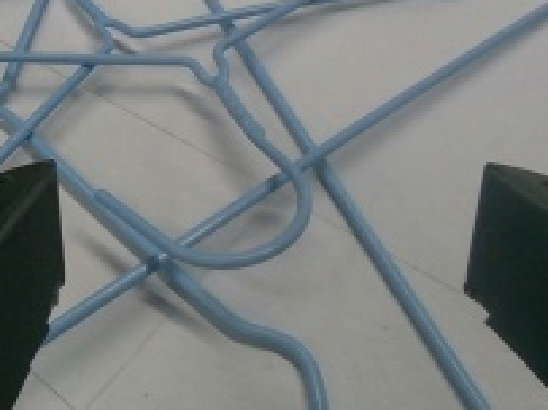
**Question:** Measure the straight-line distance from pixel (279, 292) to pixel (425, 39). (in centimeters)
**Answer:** 13.5

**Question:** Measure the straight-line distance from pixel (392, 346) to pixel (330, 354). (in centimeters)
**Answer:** 1.7

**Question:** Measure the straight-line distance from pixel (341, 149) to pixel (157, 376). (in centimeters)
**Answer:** 10.2

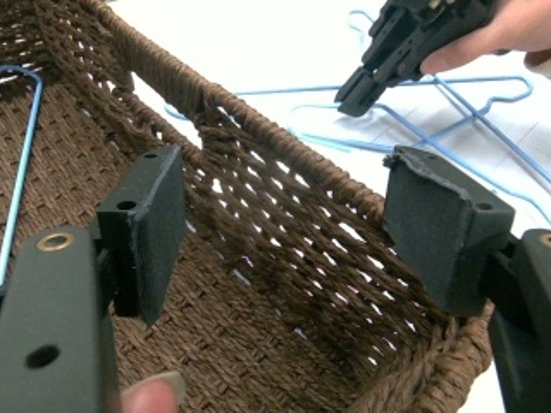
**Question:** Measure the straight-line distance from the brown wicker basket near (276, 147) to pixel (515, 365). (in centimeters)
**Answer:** 11.4

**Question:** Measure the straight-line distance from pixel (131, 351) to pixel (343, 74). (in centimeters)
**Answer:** 33.2

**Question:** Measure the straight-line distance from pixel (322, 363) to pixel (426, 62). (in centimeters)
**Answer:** 22.6

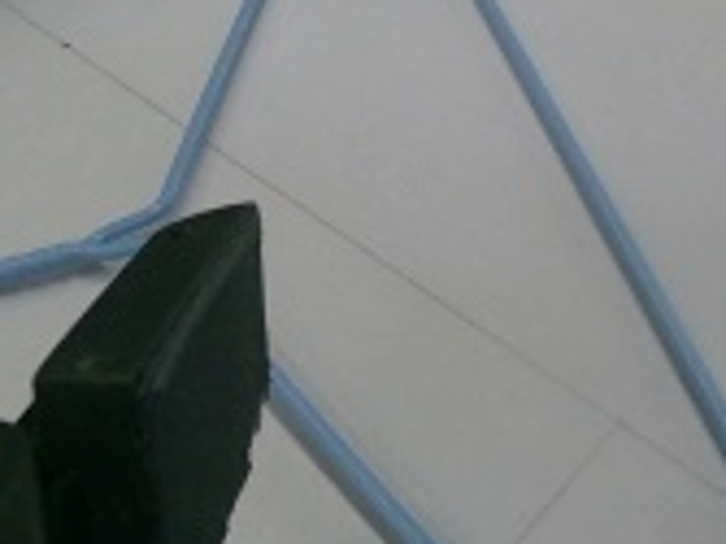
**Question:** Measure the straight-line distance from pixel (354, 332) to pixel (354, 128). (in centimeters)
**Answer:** 6.6

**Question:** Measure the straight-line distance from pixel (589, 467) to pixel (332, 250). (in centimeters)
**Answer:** 7.9

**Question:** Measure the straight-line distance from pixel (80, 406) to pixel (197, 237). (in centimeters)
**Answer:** 2.8

